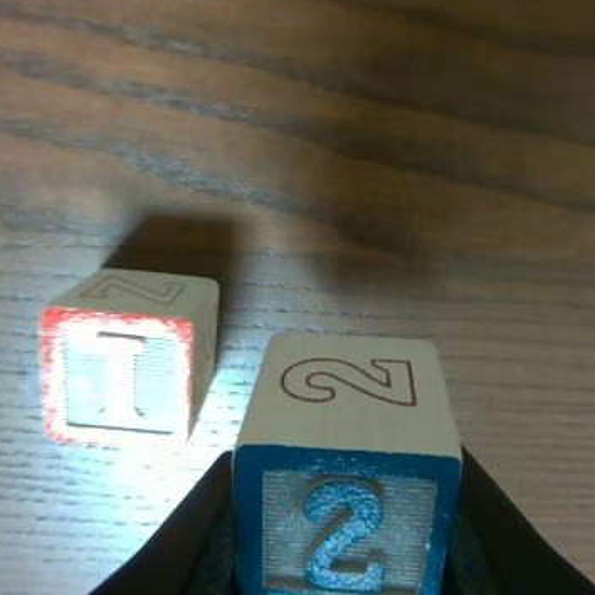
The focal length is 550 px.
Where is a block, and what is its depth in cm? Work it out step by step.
Location: (347, 452)
Edges: (234, 464), (459, 464)
Span in pixels = 459 - 234 = 225 px
Actual span ~ 3.1 cm
Depth = focal length * actual span / span in pixels = 550 * 3.1 / 225 = 7.6 cm
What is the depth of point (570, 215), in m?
0.136
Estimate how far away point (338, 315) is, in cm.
14.1
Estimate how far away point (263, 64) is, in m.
0.123
